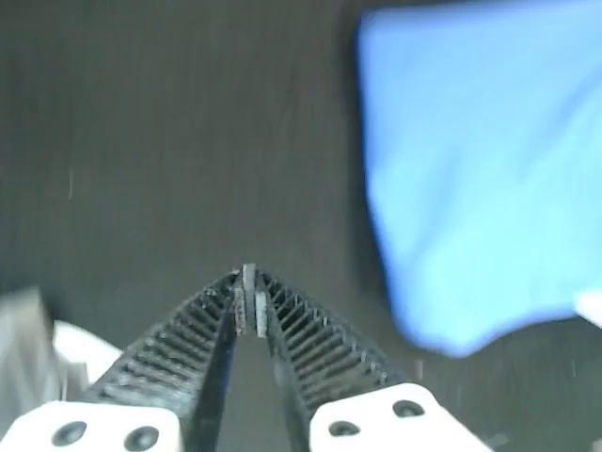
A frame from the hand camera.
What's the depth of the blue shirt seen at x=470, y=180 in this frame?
Maybe 218 millimeters.
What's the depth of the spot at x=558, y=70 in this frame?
Maybe 204 millimeters.
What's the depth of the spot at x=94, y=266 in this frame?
Maybe 243 millimeters.
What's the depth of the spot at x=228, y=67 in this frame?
Maybe 212 millimeters.
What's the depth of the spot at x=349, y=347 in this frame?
Maybe 95 millimeters.
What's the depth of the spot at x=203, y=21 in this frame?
Maybe 208 millimeters.
